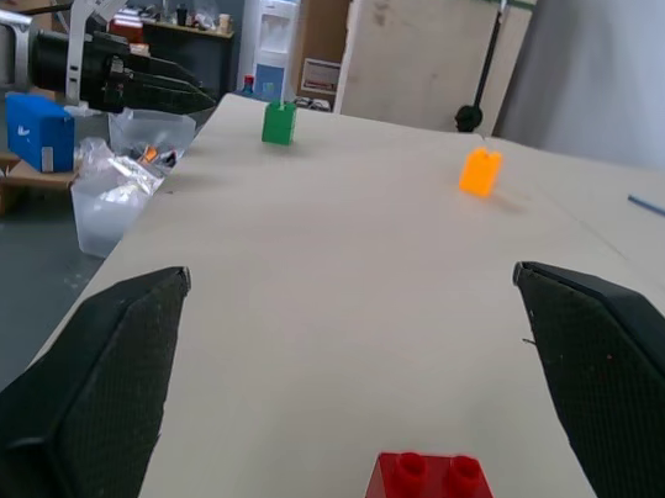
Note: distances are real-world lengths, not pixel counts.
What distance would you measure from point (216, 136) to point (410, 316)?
350mm

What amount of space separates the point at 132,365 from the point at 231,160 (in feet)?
1.348

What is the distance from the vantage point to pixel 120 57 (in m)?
0.389

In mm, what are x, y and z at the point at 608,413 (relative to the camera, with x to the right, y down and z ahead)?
(41, 25, 72)

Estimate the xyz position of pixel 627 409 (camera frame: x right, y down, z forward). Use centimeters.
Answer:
(4.2, 2.3, 6.8)

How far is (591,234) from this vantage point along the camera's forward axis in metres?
0.458

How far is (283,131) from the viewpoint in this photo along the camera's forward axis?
1.780 feet

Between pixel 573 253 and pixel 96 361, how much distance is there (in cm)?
41.6

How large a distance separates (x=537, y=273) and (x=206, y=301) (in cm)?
19.8

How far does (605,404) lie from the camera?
73mm

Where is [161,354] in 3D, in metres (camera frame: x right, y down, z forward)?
(-0.030, 0.019, 0.087)

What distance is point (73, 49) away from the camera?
0.370 meters

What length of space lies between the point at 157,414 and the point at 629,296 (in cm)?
8.0

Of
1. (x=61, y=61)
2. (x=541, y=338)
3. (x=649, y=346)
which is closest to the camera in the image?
(x=649, y=346)

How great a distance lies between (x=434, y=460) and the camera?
0.145m

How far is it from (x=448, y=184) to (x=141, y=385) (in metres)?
0.481

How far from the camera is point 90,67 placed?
381 millimetres

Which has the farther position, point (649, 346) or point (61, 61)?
point (61, 61)

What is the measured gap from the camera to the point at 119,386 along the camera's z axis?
68 mm

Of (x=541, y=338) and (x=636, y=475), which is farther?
(x=541, y=338)

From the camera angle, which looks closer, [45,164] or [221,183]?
[221,183]

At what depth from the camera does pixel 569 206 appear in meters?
0.529

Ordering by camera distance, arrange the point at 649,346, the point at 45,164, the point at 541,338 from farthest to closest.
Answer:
the point at 45,164 → the point at 541,338 → the point at 649,346
